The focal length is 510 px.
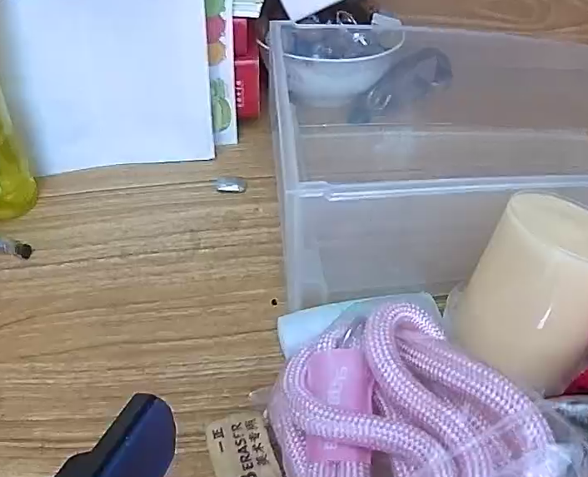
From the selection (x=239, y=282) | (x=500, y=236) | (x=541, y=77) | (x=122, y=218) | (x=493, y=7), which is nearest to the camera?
(x=500, y=236)

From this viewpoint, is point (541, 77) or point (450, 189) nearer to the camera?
point (450, 189)

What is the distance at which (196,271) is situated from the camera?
0.26 meters

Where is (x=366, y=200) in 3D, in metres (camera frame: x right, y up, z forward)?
(0.026, 0.014, 0.183)

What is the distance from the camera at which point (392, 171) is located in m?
0.31

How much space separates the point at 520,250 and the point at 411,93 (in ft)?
0.64

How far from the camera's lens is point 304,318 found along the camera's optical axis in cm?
21.9

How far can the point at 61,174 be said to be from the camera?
0.32m

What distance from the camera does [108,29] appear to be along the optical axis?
0.26 m

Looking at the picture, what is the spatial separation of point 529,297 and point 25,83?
0.963 ft

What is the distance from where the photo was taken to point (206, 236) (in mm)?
273

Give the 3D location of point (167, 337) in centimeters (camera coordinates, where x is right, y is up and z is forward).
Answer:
(-5.9, -4.4, 22.7)

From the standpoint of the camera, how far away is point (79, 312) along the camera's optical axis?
237 mm

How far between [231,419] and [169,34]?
0.661 ft

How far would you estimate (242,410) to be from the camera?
201mm

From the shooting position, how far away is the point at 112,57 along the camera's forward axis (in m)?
0.27

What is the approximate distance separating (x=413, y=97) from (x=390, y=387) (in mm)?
231

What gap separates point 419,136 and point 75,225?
22.9 centimetres

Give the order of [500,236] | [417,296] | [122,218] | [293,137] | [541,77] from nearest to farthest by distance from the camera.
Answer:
[500,236] → [293,137] → [417,296] → [122,218] → [541,77]

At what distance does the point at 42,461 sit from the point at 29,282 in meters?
0.10

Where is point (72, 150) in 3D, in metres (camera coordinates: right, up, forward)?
(-0.146, 0.057, 0.307)

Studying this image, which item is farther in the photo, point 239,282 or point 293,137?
point 239,282

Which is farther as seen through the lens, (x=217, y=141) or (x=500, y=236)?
(x=217, y=141)
